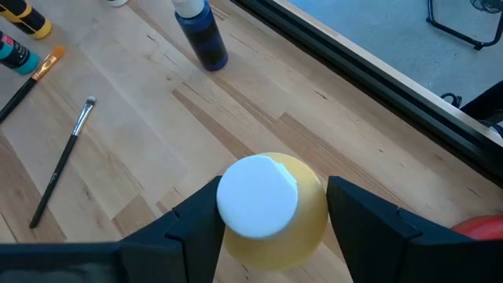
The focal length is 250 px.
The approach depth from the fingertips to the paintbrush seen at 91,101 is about 8.4 inches.
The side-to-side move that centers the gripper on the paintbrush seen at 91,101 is 8.5 inches to the left.
